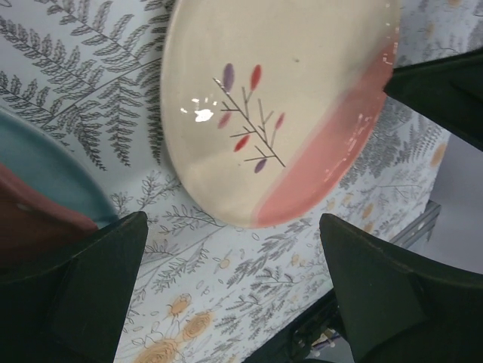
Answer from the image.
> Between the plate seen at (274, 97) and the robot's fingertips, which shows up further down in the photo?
the robot's fingertips
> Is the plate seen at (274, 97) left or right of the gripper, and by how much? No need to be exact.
3 cm to the right
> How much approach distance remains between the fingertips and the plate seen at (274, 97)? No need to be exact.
9 cm
